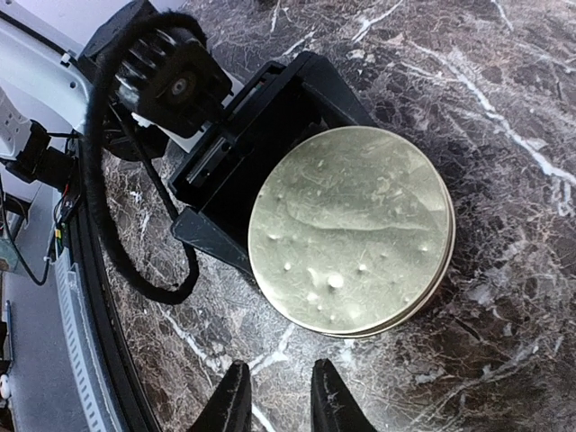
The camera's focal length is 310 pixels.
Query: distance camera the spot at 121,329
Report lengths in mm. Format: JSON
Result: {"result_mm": 263}
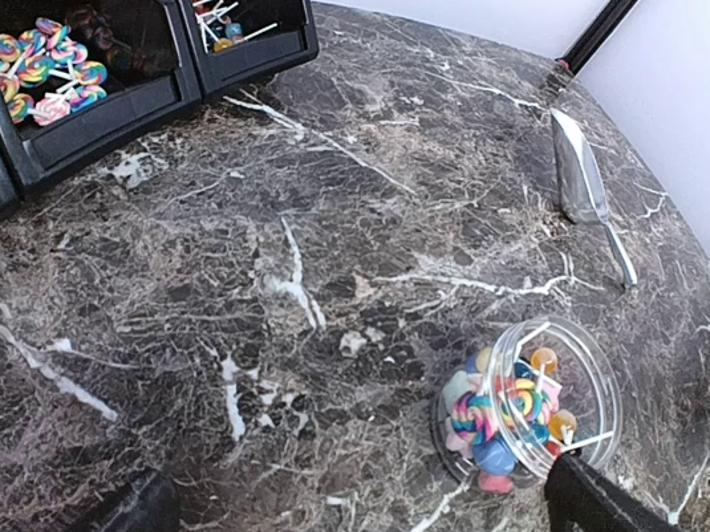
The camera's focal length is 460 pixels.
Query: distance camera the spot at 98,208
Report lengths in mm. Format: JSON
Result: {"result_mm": 216}
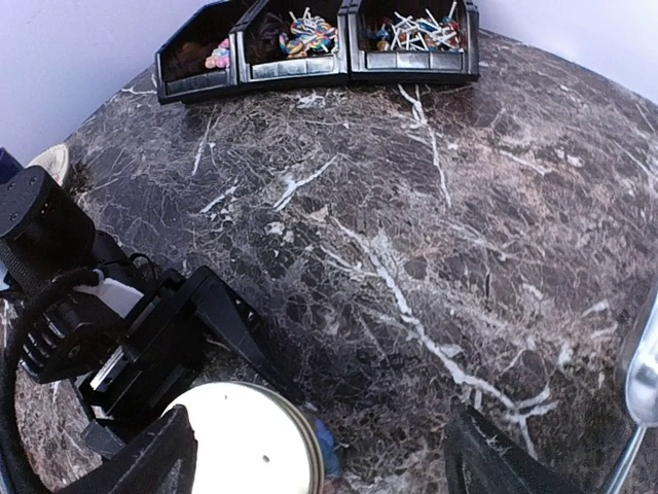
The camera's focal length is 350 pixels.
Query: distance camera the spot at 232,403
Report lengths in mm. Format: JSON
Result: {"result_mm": 139}
